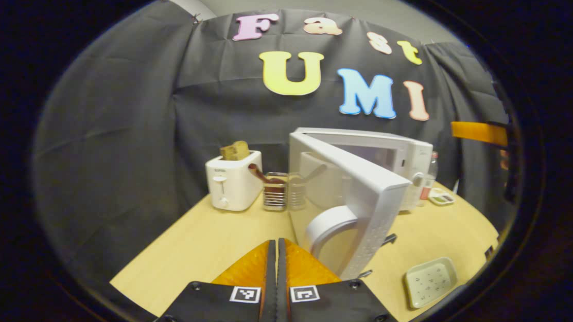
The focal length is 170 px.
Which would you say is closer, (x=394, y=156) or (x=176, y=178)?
(x=394, y=156)

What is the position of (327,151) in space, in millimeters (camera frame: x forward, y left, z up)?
(206, -52, 14)

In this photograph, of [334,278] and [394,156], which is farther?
[394,156]

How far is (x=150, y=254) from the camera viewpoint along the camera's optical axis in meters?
0.227

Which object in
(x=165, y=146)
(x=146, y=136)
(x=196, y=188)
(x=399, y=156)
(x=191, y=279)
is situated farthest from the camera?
(x=196, y=188)

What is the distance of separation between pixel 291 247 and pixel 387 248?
0.353 metres

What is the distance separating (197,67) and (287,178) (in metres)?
0.850

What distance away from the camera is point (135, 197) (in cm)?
46.0

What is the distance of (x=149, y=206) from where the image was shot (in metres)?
0.532

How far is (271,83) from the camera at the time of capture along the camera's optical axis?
0.790 metres

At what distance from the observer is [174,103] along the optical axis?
68.6 centimetres

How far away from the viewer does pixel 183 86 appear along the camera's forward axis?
692mm

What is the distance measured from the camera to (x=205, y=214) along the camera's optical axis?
45.5 cm

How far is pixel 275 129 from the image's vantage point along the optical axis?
2.743 feet

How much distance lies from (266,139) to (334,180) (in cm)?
70.1

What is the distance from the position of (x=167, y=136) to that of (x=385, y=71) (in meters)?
1.343

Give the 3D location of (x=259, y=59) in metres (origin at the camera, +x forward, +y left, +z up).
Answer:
(0.746, 0.135, 0.648)
